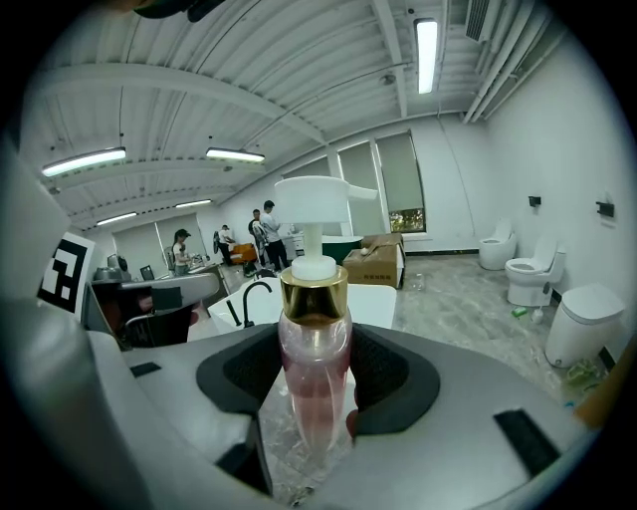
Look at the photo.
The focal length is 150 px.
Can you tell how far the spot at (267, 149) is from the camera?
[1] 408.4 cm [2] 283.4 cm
2
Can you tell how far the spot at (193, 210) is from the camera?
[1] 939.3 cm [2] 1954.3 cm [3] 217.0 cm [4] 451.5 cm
4
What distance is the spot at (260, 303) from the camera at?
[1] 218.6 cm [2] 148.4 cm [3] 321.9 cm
2
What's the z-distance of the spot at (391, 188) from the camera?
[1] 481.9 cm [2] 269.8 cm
2
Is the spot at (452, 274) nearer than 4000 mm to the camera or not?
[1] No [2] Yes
2
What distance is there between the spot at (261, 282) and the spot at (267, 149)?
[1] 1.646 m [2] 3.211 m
2
